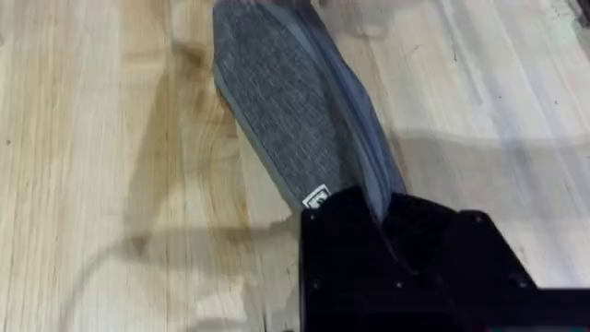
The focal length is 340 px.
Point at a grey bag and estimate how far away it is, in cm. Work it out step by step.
Position in the image: (291, 88)
Edge pixels: (250, 140), (355, 76)
Size in the image = √((355 - 250)² + (140 - 76)²) = 123 px
True size ≈ 8.1 cm
Depth = focal length · true size / size in the image = 340 · 8.1 / 123 = 22.4 cm
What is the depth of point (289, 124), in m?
0.22
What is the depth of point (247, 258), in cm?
25.2
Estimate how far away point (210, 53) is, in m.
0.31
